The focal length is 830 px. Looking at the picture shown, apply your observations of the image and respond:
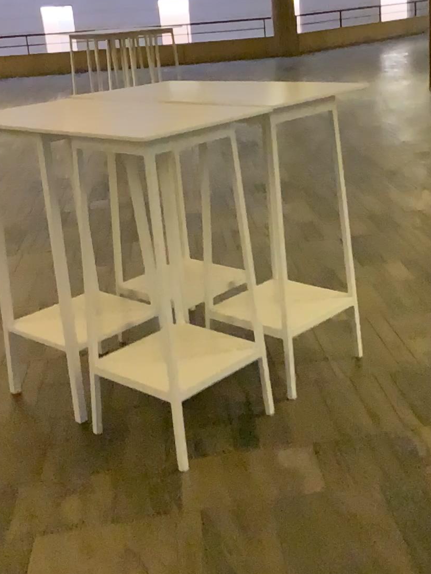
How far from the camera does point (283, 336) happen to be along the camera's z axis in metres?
3.29

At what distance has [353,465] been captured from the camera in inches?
111

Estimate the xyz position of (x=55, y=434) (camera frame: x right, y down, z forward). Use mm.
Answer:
(-598, 551, 3248)

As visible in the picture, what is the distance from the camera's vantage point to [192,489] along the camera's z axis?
110 inches

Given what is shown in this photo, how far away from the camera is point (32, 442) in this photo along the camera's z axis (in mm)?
3210

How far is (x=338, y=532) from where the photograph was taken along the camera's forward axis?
2506 millimetres

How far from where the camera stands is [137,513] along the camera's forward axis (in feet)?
8.91

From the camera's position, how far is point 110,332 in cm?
345

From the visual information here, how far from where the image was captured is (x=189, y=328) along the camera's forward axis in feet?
10.9

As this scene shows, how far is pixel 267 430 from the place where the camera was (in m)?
3.13
